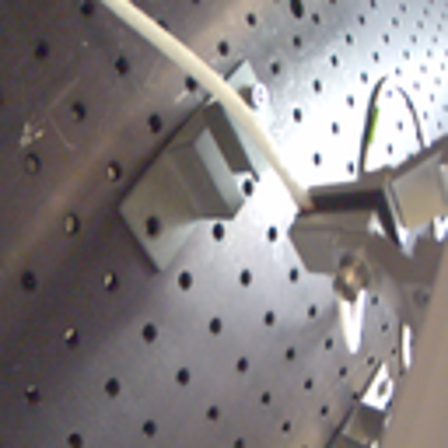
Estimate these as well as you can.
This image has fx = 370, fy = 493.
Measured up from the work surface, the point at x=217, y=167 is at 1 inch.
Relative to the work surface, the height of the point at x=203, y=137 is 1 inch.
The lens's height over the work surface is 6 inches.
